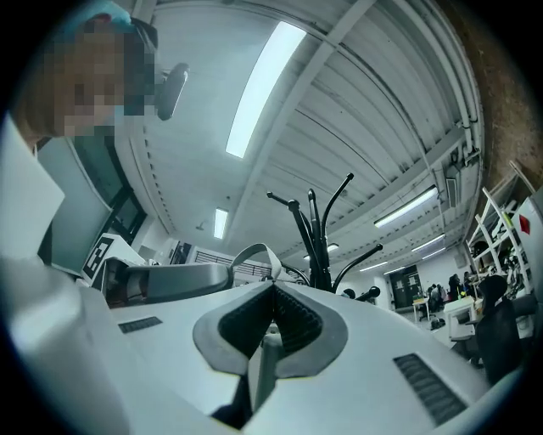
Looking through the camera, the surface at 198,214 is about 286 centimetres away.
The distance between the lens and the surface at 378,231 is 274 centimetres.
The depth of the surface at 336,257 is 429 centimetres.
The surface at 193,270 and the surface at 252,150 differ in depth, and the closer of them is the surface at 193,270.
The Euclidean distance from the surface at 373,197 to the surface at 193,270 measures 258 centimetres.
The distance from the surface at 316,180 to the surface at 252,150 is 100 centimetres.
